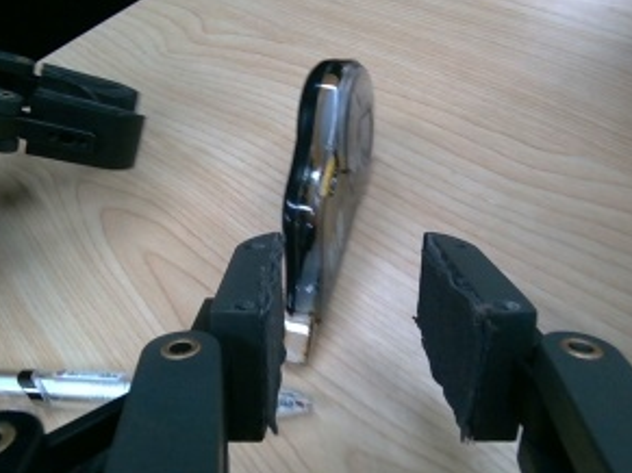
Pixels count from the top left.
Input: Let me check the distance from the spot at pixel 116,118 to the black tape dispenser near 329,179.
A: 51mm
B: 96mm
C: 27mm
Output: B
Input: what is distance between the spot at pixel 66,467 and the spot at pixel 450,263
A: 69mm
B: 118mm
C: 40mm
D: 24mm
Output: A
Input: Work out how much farther the black tape dispenser near 329,179 lies from the camera than the spot at pixel 66,467 does.
A: 73mm
B: 50mm
C: 35mm
Output: A
Input: the depth at the spot at pixel 116,118?
A: 179mm
B: 328mm
Output: A
